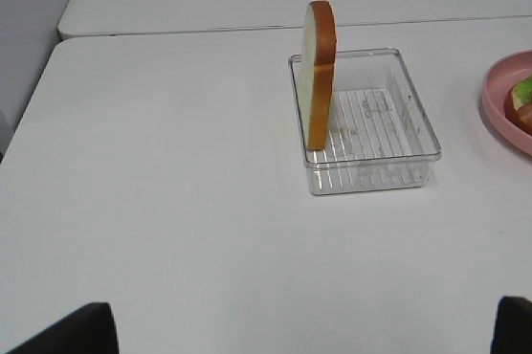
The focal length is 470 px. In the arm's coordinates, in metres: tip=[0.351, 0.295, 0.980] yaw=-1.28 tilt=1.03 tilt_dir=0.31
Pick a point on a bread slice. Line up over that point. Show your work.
Bread slice: pixel (316, 80)
Going straight down, the gripper lands: below the picture
Gap right in the picture ≈ 0.010 m
Gap up in the picture ≈ 0.333 m
Picture right, in the arm's axes = (cos(yaw), sin(yaw)) = (cos(-1.28), sin(-1.28)) = (0.287, -0.958)
Picture up, in the arm's axes = (-sin(yaw), cos(yaw)) = (0.958, 0.287)
Move = gap right * picture right + gap up * picture up = 0.010 * (0.287, -0.958) + 0.333 * (0.958, 0.287) = (0.322, 0.086) m
Target = tip + move = (0.351, 0.295) + (0.322, 0.086) = (0.673, 0.381) m
Length of the move = sqrt(0.322^2 + 0.086^2) = 0.333 m
Lined up before the move (within 0.02 m)? 0.333 >= 0.02, so no
